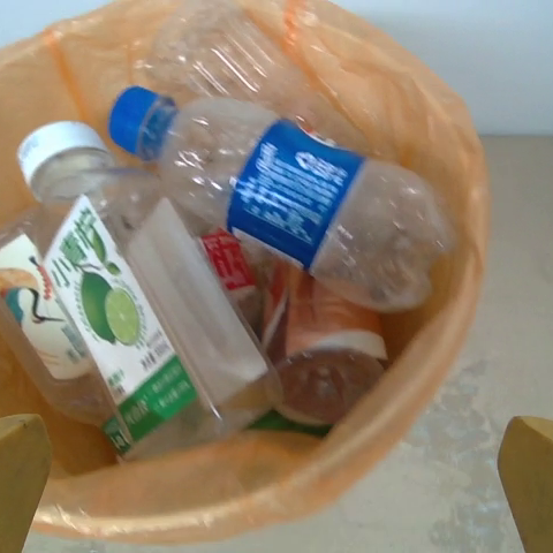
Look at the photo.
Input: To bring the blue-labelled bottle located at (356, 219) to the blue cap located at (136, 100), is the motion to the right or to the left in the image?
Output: left
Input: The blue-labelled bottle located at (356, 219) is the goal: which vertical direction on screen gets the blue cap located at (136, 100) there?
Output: down
